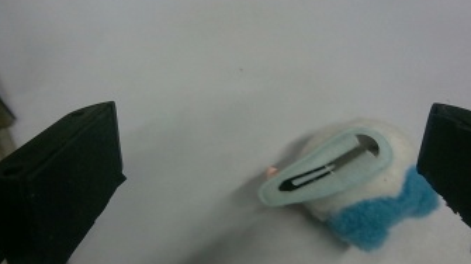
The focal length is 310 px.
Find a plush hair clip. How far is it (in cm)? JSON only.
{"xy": [346, 190], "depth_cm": 13.3}
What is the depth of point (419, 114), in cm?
20.9
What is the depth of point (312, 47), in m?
0.228
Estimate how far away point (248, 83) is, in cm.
19.6
